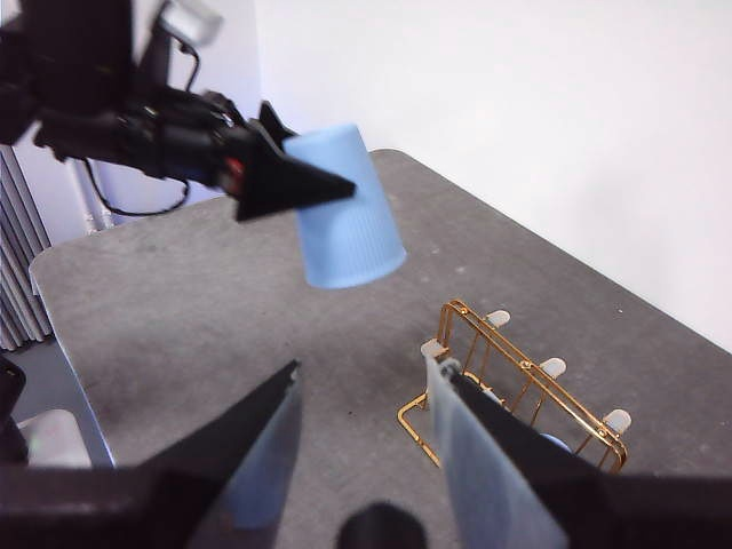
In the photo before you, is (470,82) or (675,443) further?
(470,82)

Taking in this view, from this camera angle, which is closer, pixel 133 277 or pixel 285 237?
pixel 133 277

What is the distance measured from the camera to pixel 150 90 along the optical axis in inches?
14.19

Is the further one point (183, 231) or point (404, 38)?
point (404, 38)

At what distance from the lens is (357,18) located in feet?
3.679

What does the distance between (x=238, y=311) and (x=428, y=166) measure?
58.1cm

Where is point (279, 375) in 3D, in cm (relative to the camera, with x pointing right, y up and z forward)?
(-2.1, -2.3, 11.4)

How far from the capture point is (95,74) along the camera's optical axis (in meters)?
0.333

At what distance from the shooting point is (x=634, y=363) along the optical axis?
74.5 centimetres

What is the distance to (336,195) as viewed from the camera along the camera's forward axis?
380 mm

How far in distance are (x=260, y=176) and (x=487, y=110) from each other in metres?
0.703

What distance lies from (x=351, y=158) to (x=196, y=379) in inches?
16.60

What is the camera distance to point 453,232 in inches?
37.95

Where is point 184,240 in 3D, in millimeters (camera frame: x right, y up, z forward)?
(-325, 55, 884)

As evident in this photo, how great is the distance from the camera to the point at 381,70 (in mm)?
1135

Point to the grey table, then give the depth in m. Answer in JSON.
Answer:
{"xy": [172, 308], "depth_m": 0.764}

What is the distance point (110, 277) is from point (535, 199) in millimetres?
738

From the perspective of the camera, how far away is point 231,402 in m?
0.650

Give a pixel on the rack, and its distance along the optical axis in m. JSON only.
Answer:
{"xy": [516, 394], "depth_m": 0.690}
